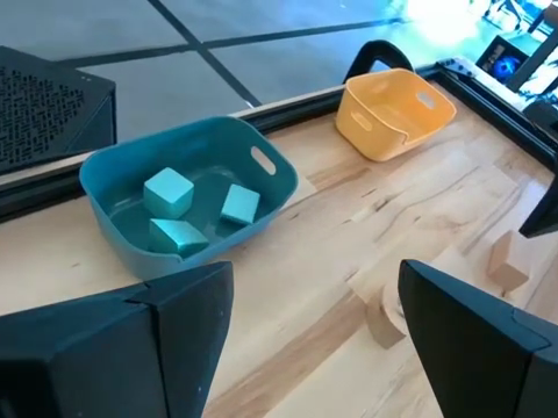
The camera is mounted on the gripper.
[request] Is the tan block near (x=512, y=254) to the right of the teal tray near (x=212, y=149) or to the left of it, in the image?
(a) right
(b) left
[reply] a
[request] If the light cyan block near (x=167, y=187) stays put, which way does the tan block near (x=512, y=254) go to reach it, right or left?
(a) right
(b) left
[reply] b
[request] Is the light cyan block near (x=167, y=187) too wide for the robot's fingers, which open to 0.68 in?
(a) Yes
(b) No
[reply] a
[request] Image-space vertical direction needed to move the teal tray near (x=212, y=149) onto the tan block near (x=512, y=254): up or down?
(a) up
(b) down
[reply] b
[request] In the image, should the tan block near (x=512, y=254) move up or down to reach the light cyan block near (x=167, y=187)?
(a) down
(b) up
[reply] b
